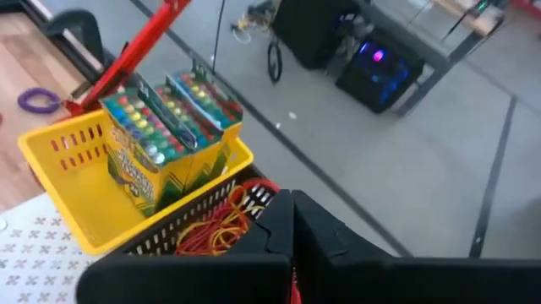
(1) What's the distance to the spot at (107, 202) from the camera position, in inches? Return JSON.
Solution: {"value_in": 9.8}
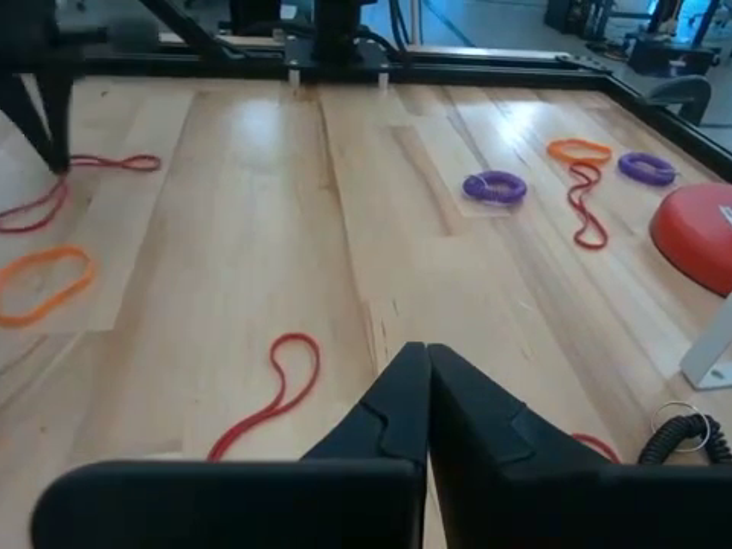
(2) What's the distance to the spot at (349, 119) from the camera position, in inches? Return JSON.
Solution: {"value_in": 20.5}
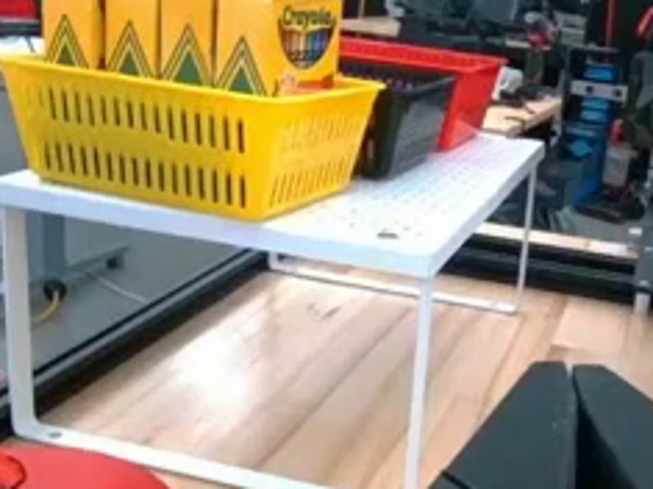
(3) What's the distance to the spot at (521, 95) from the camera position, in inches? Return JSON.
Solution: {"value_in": 91.8}
